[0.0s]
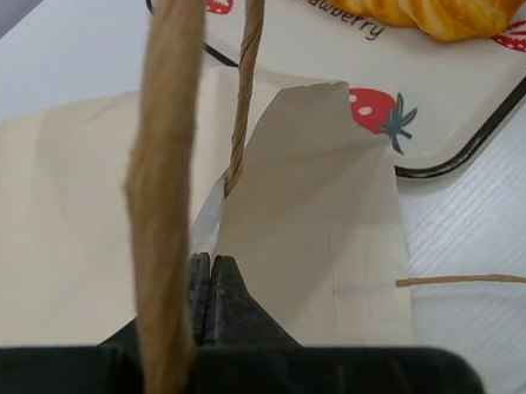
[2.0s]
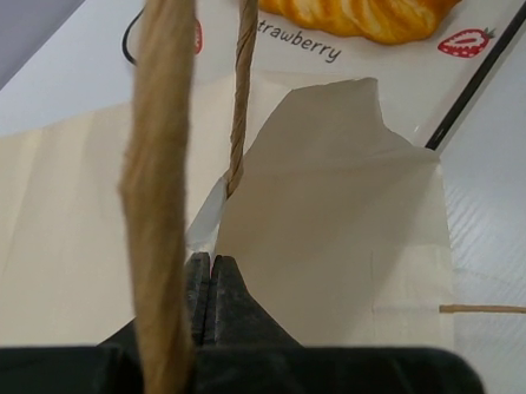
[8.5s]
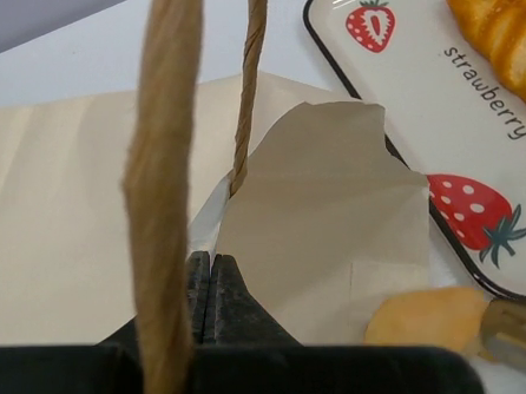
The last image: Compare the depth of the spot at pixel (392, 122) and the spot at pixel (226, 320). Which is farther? The spot at pixel (392, 122)
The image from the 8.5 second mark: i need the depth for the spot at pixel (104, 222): Roughly 39cm
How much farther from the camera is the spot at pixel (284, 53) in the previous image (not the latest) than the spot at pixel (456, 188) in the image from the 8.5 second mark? 8cm
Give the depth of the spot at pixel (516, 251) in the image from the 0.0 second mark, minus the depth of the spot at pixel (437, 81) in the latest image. -11cm
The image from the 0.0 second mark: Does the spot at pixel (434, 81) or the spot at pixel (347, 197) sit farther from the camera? The spot at pixel (434, 81)
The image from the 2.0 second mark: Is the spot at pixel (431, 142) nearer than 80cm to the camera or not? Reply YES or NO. YES
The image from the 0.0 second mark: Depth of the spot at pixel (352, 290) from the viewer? Roughly 32cm
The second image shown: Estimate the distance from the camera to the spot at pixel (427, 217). Roughly 34cm
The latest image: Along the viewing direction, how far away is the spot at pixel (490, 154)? Roughly 38cm
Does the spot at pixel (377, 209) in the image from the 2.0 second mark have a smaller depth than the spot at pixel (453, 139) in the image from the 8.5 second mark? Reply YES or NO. YES
